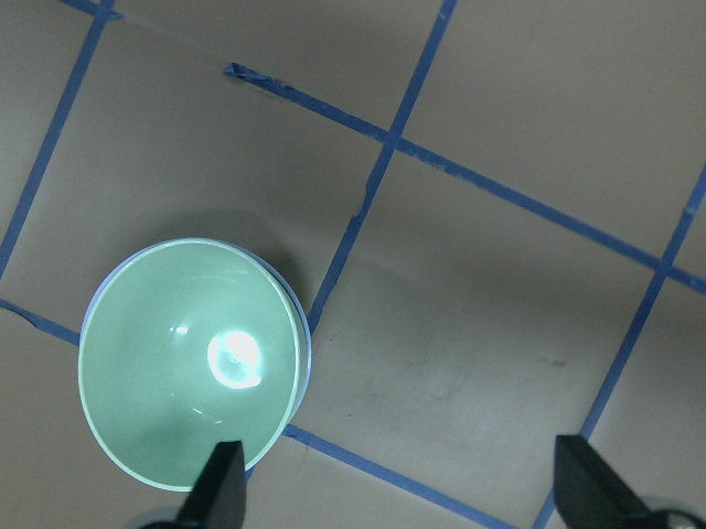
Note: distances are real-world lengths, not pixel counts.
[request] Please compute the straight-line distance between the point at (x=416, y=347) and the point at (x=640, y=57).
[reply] 11.3 inches
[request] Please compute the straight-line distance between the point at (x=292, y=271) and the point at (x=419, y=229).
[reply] 4.1 inches
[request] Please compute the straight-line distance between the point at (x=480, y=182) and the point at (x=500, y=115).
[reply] 2.1 inches
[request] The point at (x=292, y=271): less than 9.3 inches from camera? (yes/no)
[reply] no
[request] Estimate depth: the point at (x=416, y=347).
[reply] 16.0 inches
